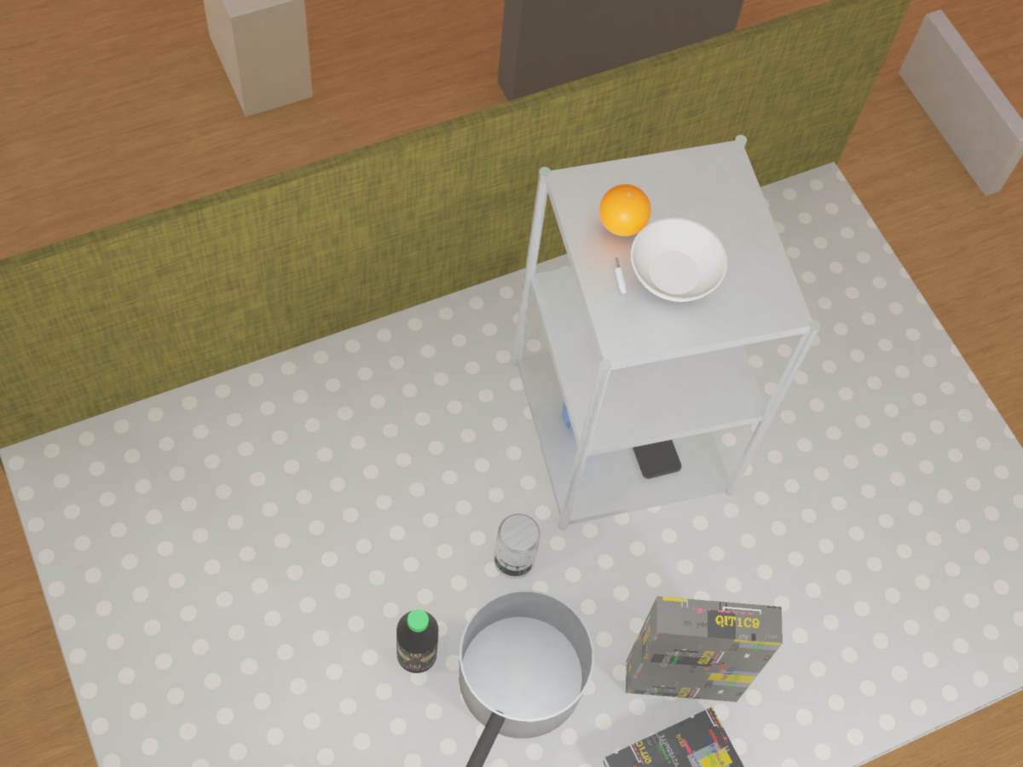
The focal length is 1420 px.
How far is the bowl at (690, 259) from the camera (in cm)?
189.8
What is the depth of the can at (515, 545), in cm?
218.2
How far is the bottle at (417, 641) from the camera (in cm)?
207.8
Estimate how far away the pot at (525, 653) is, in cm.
211.6
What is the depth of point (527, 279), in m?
2.210
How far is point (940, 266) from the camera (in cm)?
346.5
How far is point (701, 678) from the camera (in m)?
2.114
